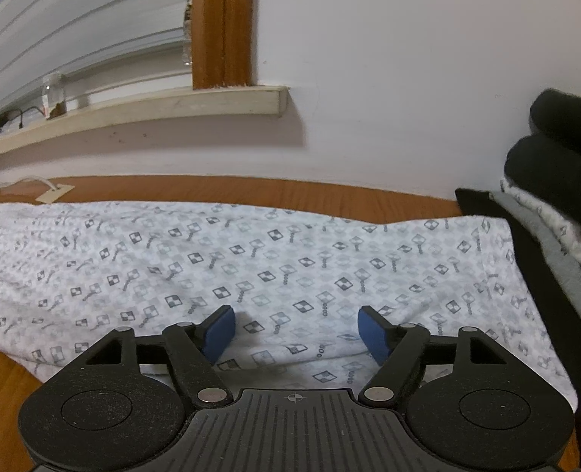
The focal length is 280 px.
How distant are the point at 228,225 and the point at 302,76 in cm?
17.9

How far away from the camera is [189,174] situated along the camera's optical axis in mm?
357

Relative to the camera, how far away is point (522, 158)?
0.241 metres

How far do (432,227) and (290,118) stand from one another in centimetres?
19.1

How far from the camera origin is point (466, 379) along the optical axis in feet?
0.174

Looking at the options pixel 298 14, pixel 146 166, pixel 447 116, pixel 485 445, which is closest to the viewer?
pixel 485 445

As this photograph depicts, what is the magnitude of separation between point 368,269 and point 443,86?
8.90 inches

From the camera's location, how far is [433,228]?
230 millimetres

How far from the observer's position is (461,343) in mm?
75

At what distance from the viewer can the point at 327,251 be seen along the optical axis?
0.215m

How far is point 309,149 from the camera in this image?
0.319 m

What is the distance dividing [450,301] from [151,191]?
1.096 ft

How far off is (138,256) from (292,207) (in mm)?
157

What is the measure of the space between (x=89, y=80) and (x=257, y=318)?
53.5cm

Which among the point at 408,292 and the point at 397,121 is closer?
the point at 408,292

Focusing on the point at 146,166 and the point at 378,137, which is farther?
the point at 146,166

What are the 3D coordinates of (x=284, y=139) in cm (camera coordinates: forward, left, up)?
(31.6, 0.7, 11.2)

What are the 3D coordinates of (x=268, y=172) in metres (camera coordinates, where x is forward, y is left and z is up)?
(0.341, 0.027, 0.078)

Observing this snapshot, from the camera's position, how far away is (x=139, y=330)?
5.68 inches

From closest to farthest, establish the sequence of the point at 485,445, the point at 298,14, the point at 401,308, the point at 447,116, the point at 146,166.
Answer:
the point at 485,445
the point at 401,308
the point at 298,14
the point at 447,116
the point at 146,166

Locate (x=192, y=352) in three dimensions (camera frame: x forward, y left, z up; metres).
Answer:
(0.075, 0.029, -0.034)

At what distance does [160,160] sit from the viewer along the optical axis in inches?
13.82
